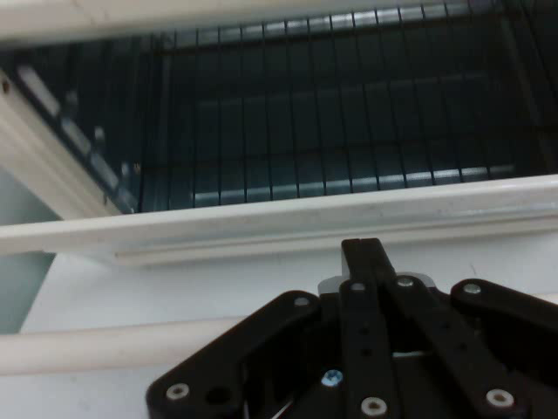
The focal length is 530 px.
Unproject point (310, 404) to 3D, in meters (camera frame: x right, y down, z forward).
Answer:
(0.006, 0.039, 0.105)

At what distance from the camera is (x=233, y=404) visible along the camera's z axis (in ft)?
0.324

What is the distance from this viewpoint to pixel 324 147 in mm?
491

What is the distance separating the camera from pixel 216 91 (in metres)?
0.520

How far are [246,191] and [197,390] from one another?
381 mm

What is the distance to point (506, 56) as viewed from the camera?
0.510 meters

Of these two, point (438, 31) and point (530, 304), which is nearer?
point (530, 304)

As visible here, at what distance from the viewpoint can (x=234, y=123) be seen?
0.507 meters

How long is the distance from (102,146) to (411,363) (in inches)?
12.94

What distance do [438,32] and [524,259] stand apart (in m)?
0.240

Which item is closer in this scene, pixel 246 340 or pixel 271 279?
pixel 246 340

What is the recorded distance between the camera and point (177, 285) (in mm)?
440

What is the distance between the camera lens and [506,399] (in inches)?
3.62

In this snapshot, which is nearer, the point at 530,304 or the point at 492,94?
the point at 530,304

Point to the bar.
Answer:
(105, 349)

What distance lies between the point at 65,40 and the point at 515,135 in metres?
0.391

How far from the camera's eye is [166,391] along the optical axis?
106 millimetres

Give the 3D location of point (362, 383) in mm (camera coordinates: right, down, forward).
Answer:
(16, 33, 100)
